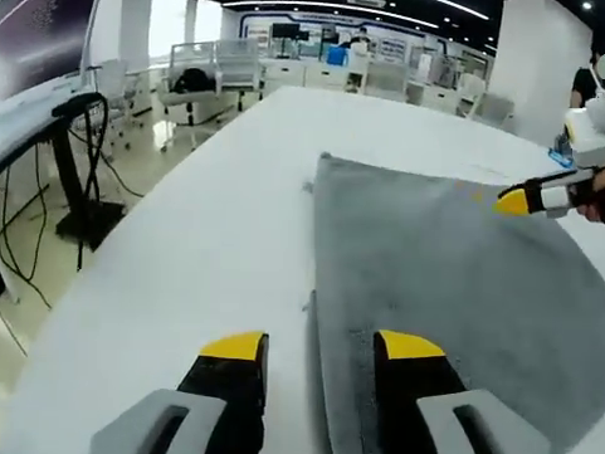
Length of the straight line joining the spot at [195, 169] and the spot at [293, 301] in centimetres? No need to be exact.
23
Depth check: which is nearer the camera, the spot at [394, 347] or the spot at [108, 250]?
spot at [394, 347]
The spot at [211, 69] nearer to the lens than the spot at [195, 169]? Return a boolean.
False
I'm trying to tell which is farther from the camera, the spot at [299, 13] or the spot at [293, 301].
spot at [299, 13]
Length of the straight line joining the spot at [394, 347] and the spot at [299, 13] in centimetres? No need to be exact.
695
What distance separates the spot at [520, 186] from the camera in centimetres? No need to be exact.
23
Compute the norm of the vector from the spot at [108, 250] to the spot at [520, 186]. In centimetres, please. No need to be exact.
43
